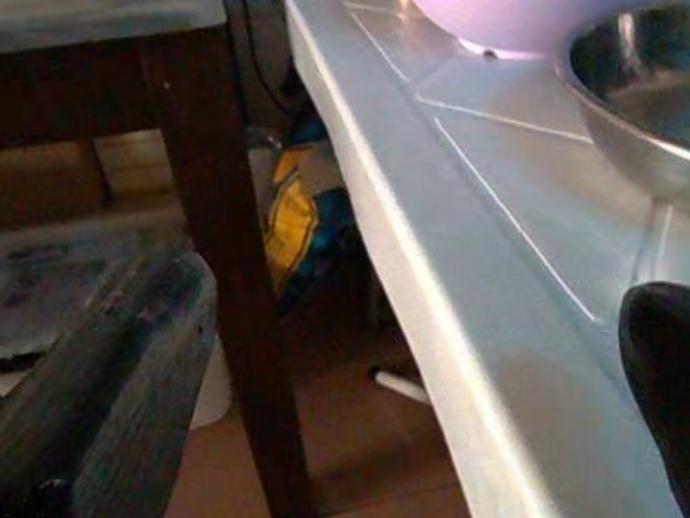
The surface at (227, 169) is at a depth of 51 cm.
Comparing the surface at (320, 84) with the surface at (492, 509), the nearer to the camera is the surface at (492, 509).
Along the camera's viewing axis, the surface at (265, 338) is 65 cm out.
The distance between the camera and the surface at (648, 383) comes out to 9 cm.
Along the camera's viewing axis, the surface at (538, 256) is 17 cm out.
The distance from the camera to the surface at (138, 197) is 104 cm.
The segment joining the surface at (320, 84) and the surface at (538, 256) has a length of 18 cm.
